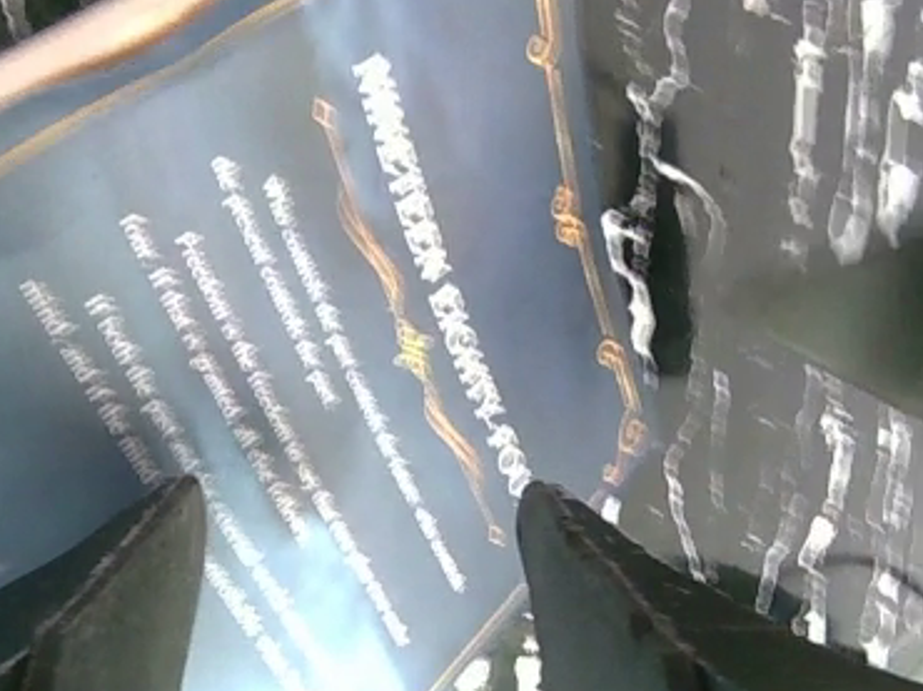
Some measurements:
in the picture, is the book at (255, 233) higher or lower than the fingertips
higher
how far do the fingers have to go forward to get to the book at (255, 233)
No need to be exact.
3 cm
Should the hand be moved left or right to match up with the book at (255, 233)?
left
